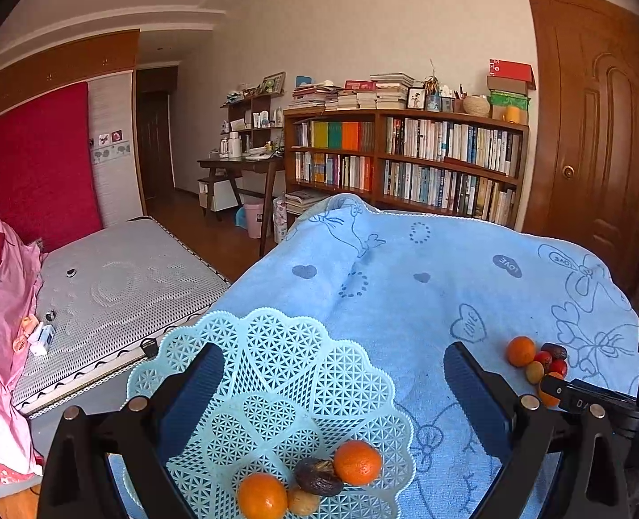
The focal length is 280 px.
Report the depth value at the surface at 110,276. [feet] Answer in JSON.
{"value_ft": 3.6}

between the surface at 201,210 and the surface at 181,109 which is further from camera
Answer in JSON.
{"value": "surface at 181,109"}

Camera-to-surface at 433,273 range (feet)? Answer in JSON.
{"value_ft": 1.5}

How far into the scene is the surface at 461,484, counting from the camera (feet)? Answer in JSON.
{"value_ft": 0.5}

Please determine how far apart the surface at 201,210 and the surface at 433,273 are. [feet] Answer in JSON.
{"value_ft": 11.3}

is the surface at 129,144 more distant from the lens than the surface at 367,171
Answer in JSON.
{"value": true}

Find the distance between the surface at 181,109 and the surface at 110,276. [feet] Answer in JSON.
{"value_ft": 13.7}

